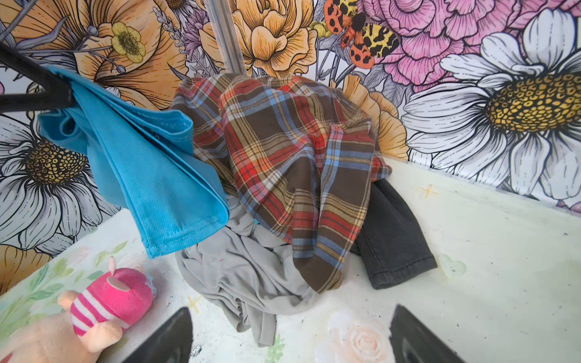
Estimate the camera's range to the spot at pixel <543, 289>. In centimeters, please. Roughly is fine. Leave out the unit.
26
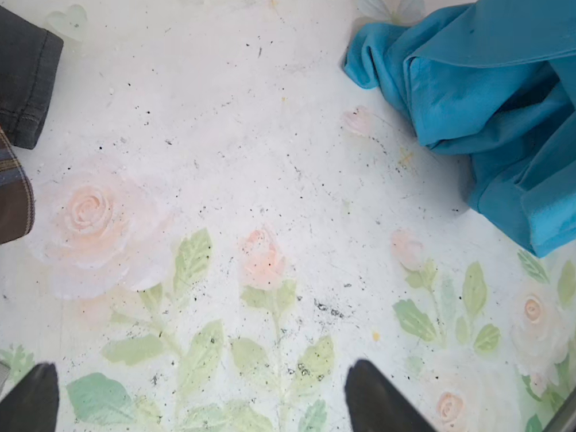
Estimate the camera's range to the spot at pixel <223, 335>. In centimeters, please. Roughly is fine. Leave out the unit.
32
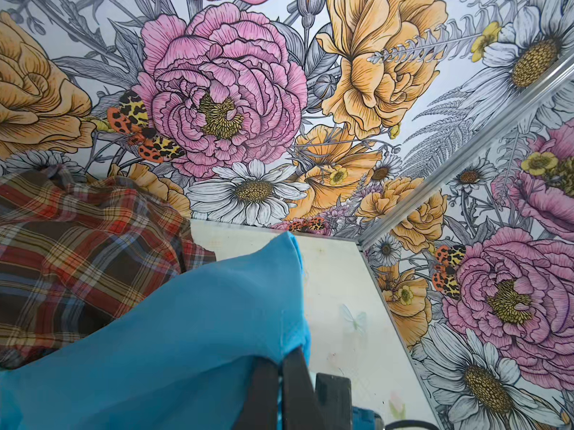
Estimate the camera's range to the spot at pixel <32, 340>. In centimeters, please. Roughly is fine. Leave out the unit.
28
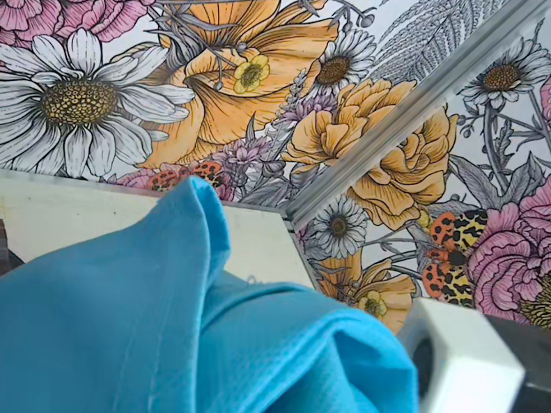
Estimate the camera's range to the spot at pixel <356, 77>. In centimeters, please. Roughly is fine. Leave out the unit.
82
